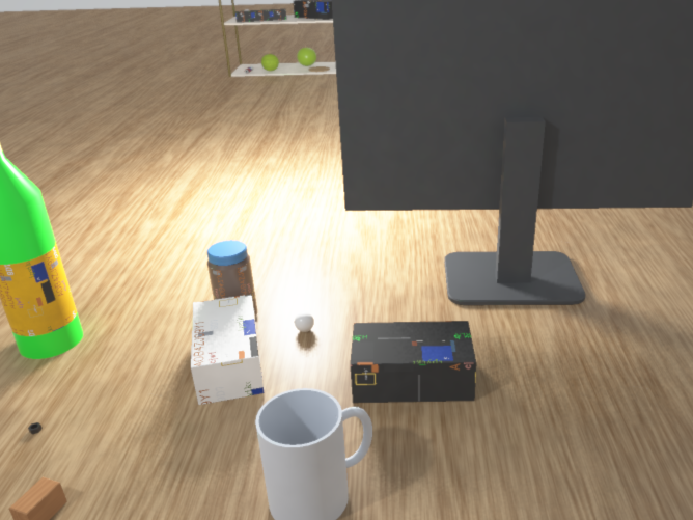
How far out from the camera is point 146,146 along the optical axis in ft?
6.001

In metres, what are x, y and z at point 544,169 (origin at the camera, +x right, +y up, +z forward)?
(0.306, 0.140, 0.968)

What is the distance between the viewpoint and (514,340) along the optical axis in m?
0.912

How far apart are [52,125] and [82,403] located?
4.896 feet

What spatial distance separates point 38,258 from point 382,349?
0.482 m

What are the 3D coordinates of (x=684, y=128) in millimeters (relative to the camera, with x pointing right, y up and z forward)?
(501, 196, 918)

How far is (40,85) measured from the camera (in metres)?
2.617

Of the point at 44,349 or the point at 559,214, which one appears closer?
the point at 44,349

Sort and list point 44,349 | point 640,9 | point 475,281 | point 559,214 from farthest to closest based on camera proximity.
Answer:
point 559,214 → point 475,281 → point 44,349 → point 640,9

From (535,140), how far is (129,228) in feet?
2.760

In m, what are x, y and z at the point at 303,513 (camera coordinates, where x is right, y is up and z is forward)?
(-0.042, -0.252, 0.638)

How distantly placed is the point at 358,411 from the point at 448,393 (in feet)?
0.597

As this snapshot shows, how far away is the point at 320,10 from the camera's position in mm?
2520

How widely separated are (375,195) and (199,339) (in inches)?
13.95

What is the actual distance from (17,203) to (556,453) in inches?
29.08

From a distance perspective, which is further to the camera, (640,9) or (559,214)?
(559,214)

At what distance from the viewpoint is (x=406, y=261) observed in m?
1.146

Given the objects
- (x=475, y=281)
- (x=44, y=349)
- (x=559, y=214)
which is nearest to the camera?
(x=44, y=349)

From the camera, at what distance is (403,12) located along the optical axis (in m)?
0.882

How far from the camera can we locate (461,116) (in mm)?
942

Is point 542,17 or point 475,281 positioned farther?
point 475,281

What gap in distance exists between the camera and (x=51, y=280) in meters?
0.913

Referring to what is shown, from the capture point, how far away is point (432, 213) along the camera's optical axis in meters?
1.325
